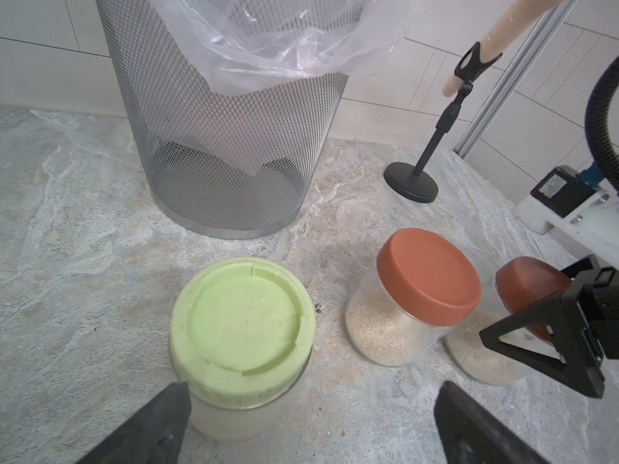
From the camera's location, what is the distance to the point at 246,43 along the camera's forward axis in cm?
16.6

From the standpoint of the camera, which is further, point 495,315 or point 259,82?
point 495,315

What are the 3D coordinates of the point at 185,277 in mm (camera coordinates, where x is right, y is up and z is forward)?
(-127, -44, 265)

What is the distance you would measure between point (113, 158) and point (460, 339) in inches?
18.66

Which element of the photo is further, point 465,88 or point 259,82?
point 465,88

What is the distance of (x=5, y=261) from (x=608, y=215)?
0.505m

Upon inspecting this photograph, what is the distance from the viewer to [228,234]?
0.310m

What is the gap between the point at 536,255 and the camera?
464 mm

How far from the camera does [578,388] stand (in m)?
0.175

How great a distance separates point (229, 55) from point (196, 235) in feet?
0.638

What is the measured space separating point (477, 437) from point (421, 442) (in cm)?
19.5

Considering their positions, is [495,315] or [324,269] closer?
[495,315]

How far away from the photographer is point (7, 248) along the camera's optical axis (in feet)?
0.786

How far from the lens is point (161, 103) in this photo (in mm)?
230

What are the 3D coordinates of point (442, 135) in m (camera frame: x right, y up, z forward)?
(0.239, 0.162, 0.473)

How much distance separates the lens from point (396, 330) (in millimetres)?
213

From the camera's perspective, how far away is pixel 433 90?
64.4 cm

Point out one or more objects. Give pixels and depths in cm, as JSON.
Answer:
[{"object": "pale-green-lidded jar", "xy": [240, 321], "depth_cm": 14.5}]
